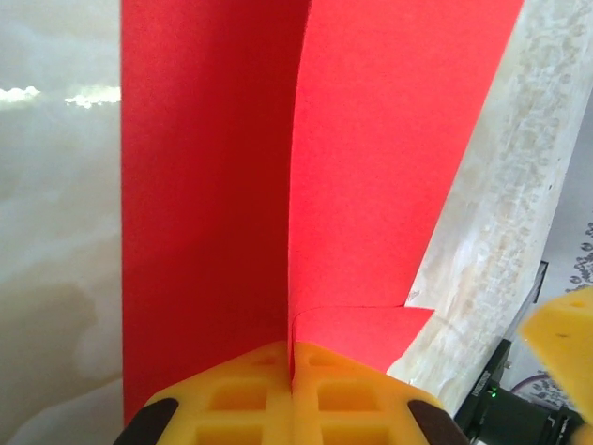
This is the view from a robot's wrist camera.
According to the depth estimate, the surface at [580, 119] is 17.7 in from the camera.
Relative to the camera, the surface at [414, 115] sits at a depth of 5.3 in.
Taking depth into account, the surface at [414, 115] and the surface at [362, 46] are 1.6 in apart.
